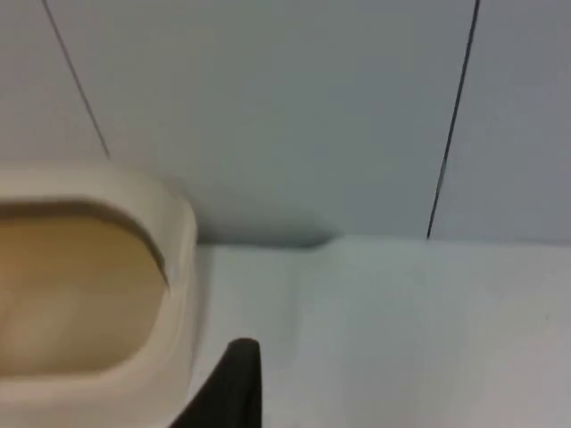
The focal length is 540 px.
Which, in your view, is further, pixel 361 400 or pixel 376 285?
pixel 376 285

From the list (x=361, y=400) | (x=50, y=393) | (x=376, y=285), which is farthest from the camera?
(x=376, y=285)

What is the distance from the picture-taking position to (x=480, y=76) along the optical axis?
0.52 metres

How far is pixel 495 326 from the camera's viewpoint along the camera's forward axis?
62.8 centimetres

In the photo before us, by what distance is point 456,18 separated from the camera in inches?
18.52

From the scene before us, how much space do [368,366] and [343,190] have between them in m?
0.21

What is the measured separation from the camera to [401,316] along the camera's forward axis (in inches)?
25.42

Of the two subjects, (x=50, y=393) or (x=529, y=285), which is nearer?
(x=50, y=393)

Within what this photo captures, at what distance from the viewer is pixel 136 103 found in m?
0.59

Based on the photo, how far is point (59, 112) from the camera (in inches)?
24.44

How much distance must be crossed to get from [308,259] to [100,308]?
0.883 ft

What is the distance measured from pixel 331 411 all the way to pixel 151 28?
41.9cm

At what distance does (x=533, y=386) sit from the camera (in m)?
0.57

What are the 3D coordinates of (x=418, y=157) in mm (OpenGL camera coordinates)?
(150, 81, -608)

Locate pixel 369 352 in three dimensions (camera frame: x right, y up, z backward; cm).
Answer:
(9.6, -13.9, -61.3)

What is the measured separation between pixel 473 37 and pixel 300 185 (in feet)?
0.86

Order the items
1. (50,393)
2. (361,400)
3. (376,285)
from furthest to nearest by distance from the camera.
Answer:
(376,285)
(361,400)
(50,393)

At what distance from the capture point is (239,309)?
26.27 inches

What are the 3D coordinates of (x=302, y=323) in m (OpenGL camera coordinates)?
(0.021, -0.112, -0.647)

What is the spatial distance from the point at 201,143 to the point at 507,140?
1.100 ft

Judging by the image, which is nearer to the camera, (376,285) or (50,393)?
(50,393)

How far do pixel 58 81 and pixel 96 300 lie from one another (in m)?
0.27

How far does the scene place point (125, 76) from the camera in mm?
566
